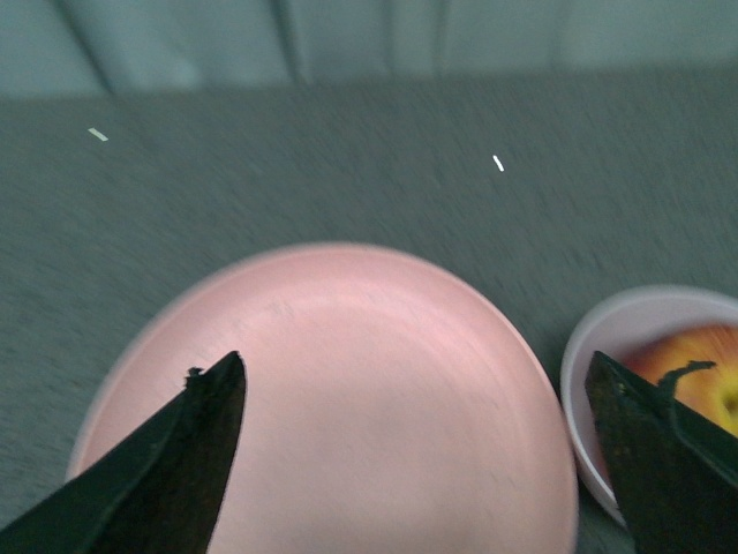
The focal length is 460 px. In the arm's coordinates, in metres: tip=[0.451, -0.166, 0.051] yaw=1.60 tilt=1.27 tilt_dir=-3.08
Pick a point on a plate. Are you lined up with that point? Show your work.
Plate: pixel (404, 432)
Where the gripper would land if lowered straight down: (407, 540)
Gap right in the picture ~ 0.000 m
Gap up in the picture ~ 0.049 m
Picture right, in the arm's axes = (cos(yaw), sin(yaw)) = (cos(1.60), sin(1.60)) = (-0.029, 1.000)
Picture up, in the arm's axes = (-sin(yaw), cos(yaw)) = (-1.000, -0.029)
Move = gap right * picture right + gap up * picture up = 0.000 * (-0.029, 1.000) + 0.049 * (-1.000, -0.029) = (-0.049, -0.001) m
New position = tip + move = (0.451, -0.166) + (-0.049, -0.001) = (0.402, -0.167) m
Length of the move = sqrt((-0.049)**2 + (-0.001)**2) = 0.049 m
Lined up (within 0.02 m)? 0.049 >= 0.02, so no
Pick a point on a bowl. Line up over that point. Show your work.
Bowl: pixel (634, 317)
Where the gripper would land if lowered straight down: (407, 540)
Gap right in the picture ~ 0.119 m
Gap up in the picture ~ 0.091 m
Picture right, in the arm's axes = (cos(yaw), sin(yaw)) = (cos(1.60), sin(1.60)) = (-0.029, 1.000)
Picture up, in the arm's axes = (-sin(yaw), cos(yaw)) = (-1.000, -0.029)
Move = gap right * picture right + gap up * picture up = 0.119 * (-0.029, 1.000) + 0.091 * (-1.000, -0.029) = (-0.094, 0.116) m
New position = tip + move = (0.451, -0.166) + (-0.094, 0.116) = (0.357, -0.050) m
Length of the move = sqrt((-0.094)**2 + 0.116**2) = 0.149 m
Lined up already (within 0.02 m)? 0.149 >= 0.02, so no
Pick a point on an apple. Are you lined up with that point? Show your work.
Apple: pixel (708, 391)
Where the gripper would land if lowered straight down: (407, 540)
Gap right in the picture ~ 0.117 m
Gap up in the picture ~ 0.035 m
Picture right, in the arm's axes = (cos(yaw), sin(yaw)) = (cos(1.60), sin(1.60)) = (-0.029, 1.000)
Picture up, in the arm's axes = (-sin(yaw), cos(yaw)) = (-1.000, -0.029)
Move = gap right * picture right + gap up * picture up = 0.117 * (-0.029, 1.000) + 0.035 * (-1.000, -0.029) = (-0.038, 0.116) m
New position = tip + move = (0.451, -0.166) + (-0.038, 0.116) = (0.413, -0.050) m
Length of the move = sqrt((-0.038)**2 + 0.116**2) = 0.122 m
Lined up (within 0.02 m)? 0.122 >= 0.02, so no
